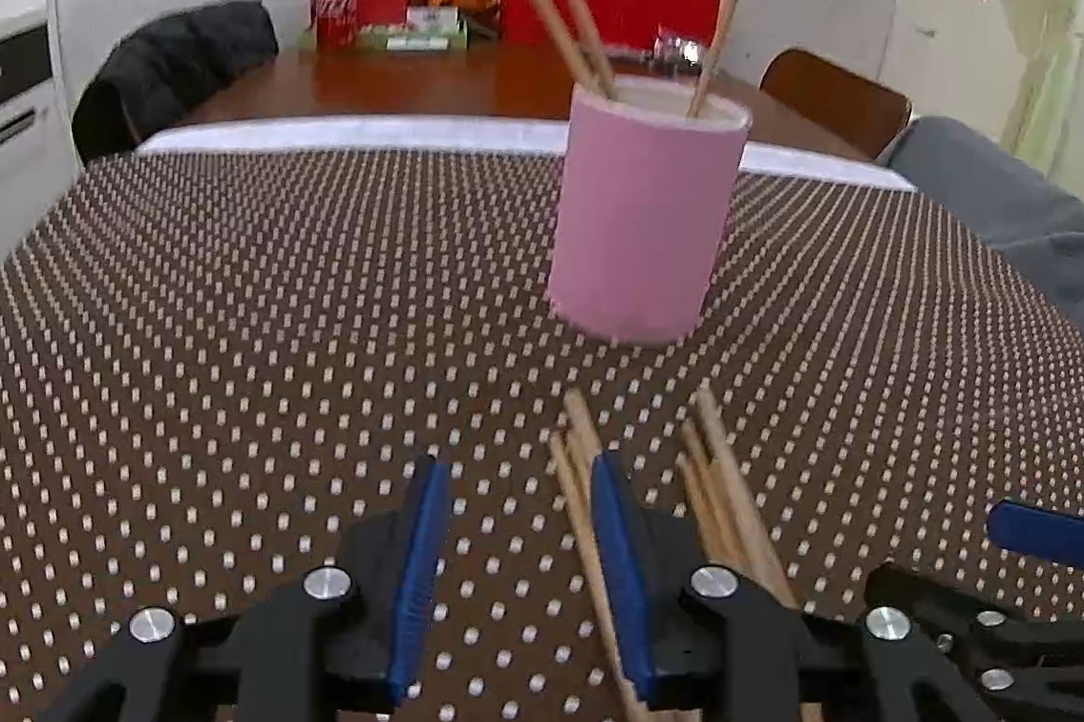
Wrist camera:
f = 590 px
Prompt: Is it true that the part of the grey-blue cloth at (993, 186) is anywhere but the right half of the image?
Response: No

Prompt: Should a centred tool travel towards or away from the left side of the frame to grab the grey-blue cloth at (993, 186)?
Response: Away from

